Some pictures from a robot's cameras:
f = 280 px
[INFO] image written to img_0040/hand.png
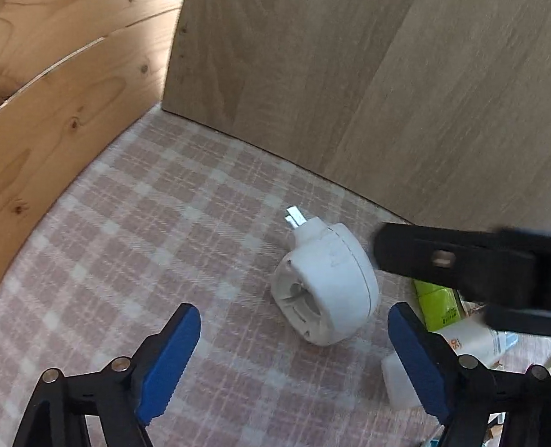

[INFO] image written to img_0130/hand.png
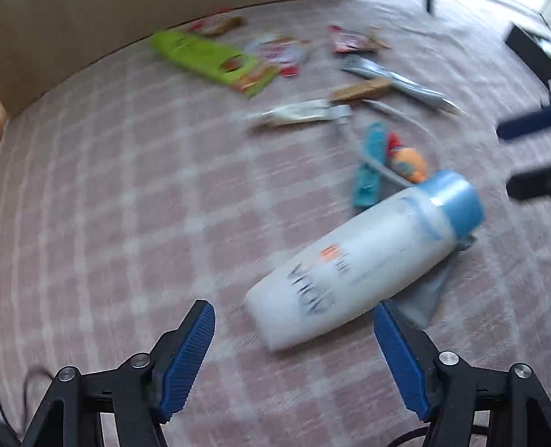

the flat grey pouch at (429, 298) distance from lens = 139mm.
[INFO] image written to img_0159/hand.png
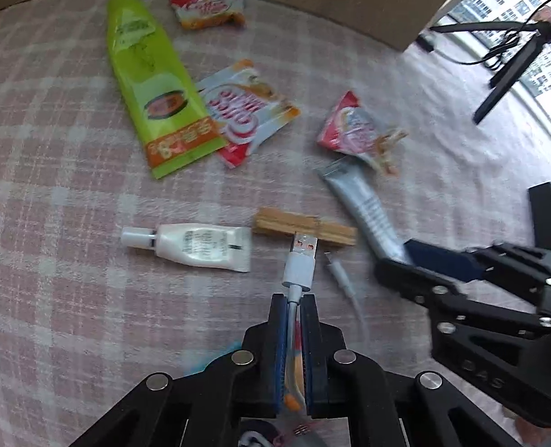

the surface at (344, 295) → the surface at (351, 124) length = 117mm.
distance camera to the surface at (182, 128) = 143mm.
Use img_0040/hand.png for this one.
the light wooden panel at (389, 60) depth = 179mm.
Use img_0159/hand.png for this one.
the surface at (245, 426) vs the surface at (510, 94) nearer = The surface at (245, 426).
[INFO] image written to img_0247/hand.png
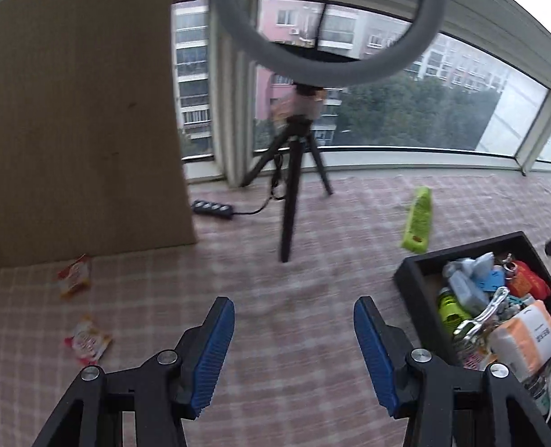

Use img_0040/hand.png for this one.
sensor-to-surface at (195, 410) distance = 121mm.
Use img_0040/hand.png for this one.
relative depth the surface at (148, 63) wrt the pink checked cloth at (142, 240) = 42mm.
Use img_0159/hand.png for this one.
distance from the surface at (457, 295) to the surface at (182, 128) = 170mm.
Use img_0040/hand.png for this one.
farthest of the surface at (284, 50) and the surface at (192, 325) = The surface at (284, 50).
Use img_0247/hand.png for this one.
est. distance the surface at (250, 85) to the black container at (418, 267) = 343mm.
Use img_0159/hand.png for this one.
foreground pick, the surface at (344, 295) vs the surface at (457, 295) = The surface at (457, 295).
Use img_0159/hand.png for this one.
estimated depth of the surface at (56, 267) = 112mm.
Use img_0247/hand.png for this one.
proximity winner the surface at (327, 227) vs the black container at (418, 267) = The black container at (418, 267).
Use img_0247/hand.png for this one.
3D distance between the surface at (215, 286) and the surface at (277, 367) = 122mm.
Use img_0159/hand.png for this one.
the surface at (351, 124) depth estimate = 183mm.
